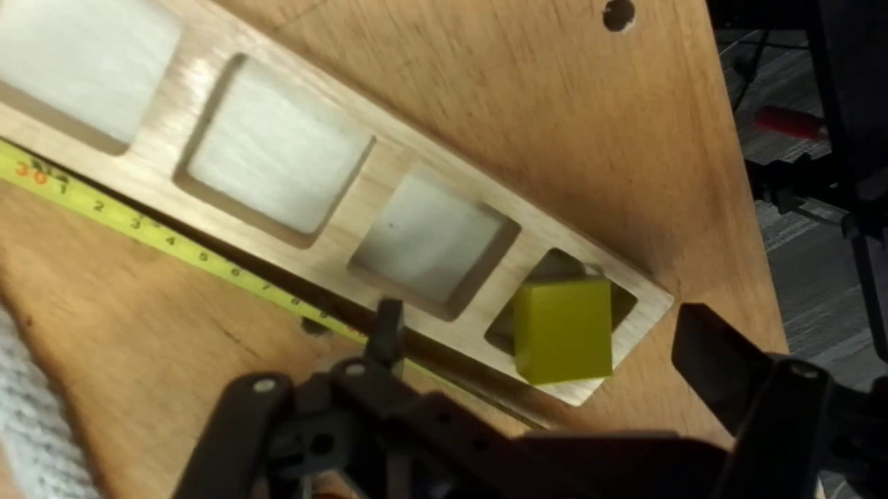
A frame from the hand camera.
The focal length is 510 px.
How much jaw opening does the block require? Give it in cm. 3.0 cm.
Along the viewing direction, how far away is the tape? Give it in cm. 15.4 cm.
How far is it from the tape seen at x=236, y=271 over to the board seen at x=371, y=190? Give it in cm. 5.0 cm.
